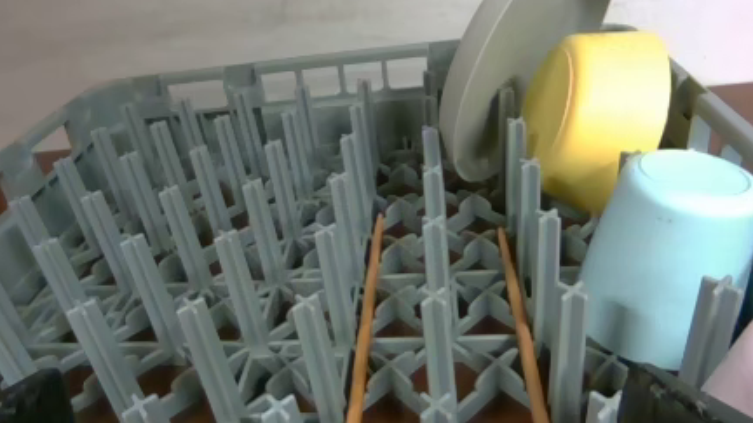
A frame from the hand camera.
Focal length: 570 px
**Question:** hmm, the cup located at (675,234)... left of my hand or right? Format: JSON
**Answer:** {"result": "right"}

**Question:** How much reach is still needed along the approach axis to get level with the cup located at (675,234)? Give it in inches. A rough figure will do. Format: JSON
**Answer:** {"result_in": 5}

